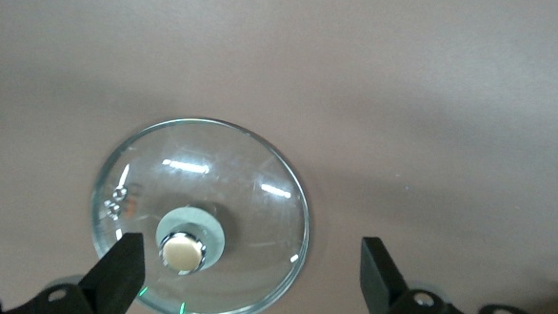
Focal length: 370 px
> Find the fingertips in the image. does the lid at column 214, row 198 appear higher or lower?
higher
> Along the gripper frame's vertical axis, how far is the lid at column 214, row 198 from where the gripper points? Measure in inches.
down 1.9 in
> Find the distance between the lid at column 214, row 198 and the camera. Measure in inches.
~15.7 in
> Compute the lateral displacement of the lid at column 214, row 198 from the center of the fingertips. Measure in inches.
left 2.2 in
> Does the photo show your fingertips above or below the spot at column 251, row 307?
above
